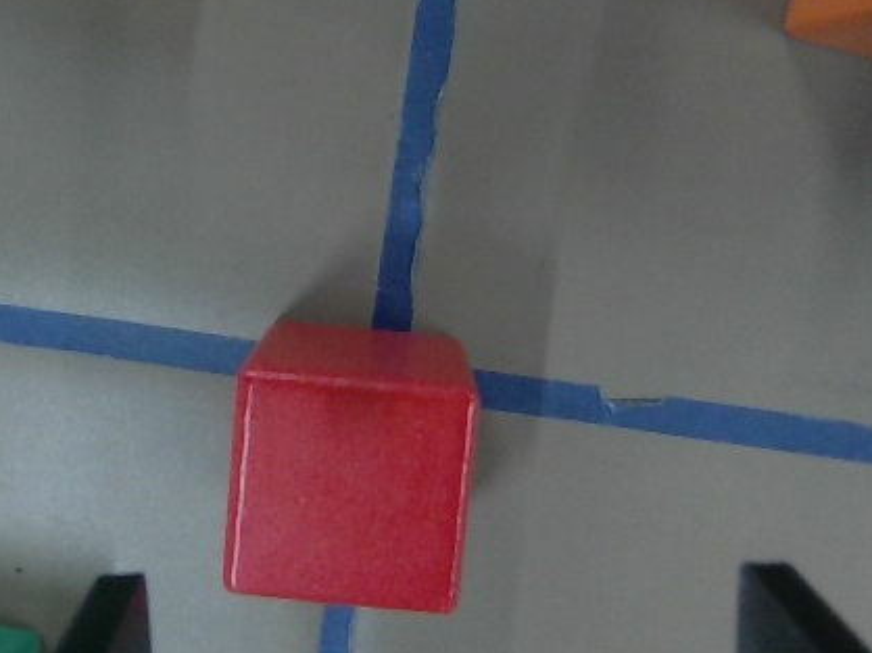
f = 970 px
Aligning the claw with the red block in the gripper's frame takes 1 cm to the left and 2 cm up.
